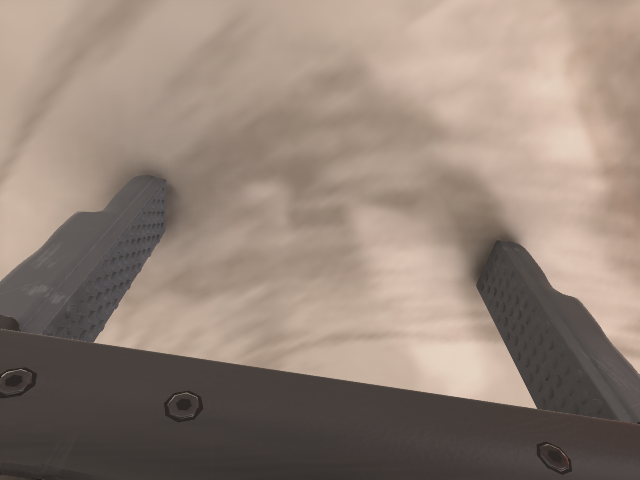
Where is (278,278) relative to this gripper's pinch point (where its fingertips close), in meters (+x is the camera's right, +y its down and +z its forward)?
(-0.019, 0.016, 0.009)

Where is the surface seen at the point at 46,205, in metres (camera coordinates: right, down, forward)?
(-0.090, -0.011, 0.148)

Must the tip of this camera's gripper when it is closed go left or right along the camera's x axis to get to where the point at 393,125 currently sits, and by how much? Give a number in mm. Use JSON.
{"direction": "right", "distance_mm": 18}

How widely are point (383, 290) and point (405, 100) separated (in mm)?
68

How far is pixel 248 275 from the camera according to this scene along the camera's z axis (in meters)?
0.161

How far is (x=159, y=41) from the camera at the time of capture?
123mm

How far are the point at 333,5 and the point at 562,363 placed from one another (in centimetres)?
10.7

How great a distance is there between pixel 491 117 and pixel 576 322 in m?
0.062

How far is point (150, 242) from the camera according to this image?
0.441 feet

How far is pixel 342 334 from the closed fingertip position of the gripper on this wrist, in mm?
44

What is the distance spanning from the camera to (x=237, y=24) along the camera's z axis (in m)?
0.121

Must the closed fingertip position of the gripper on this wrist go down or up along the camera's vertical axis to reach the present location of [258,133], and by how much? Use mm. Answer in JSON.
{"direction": "up", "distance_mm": 31}

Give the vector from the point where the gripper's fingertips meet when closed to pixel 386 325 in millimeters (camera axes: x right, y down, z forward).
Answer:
(22, 34, 19)

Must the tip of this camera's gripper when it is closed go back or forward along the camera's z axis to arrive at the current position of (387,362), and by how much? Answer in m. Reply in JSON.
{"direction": "forward", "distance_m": 0.029}

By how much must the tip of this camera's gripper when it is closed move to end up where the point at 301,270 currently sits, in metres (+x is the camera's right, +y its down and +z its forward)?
(-0.010, 0.012, 0.007)

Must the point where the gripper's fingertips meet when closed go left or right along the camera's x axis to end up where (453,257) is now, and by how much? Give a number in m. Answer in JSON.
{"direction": "right", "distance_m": 0.043}

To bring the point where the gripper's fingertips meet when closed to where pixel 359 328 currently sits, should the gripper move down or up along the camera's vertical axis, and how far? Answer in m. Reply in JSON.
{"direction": "down", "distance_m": 0.036}

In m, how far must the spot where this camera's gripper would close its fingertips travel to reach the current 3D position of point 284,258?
0.019

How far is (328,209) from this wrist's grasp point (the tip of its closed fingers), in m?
0.010

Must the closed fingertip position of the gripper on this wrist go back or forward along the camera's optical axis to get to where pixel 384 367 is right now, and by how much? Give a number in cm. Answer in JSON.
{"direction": "forward", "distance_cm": 3.0}
